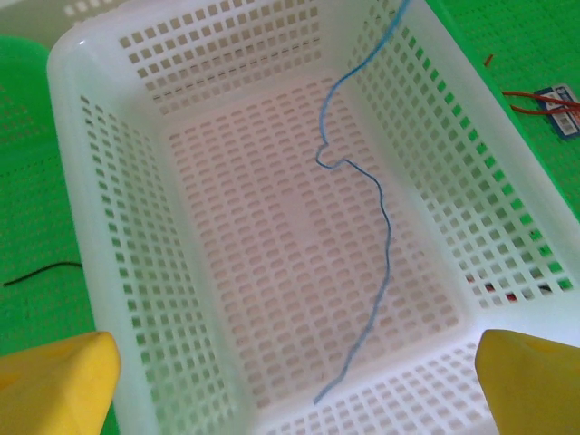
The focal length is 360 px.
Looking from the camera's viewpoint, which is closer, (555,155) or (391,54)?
(391,54)

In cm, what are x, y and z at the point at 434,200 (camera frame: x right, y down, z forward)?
(11.4, -1.3, 28.2)

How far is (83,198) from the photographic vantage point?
21.6 cm

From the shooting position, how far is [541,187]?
204 mm

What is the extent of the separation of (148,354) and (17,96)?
25.6 cm

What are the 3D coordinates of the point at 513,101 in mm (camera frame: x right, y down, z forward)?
(210, -109, 333)

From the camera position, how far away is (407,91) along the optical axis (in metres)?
0.275

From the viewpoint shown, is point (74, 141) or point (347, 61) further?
point (347, 61)

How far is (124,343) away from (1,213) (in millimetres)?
235

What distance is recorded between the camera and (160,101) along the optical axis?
0.324 m

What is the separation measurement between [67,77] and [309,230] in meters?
0.212

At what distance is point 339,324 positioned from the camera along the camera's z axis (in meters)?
0.280

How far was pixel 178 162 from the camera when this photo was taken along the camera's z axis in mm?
329

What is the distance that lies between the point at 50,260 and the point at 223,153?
0.179 m

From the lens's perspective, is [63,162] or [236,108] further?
[236,108]

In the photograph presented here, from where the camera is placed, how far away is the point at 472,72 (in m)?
0.229

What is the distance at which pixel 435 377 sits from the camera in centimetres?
23.5
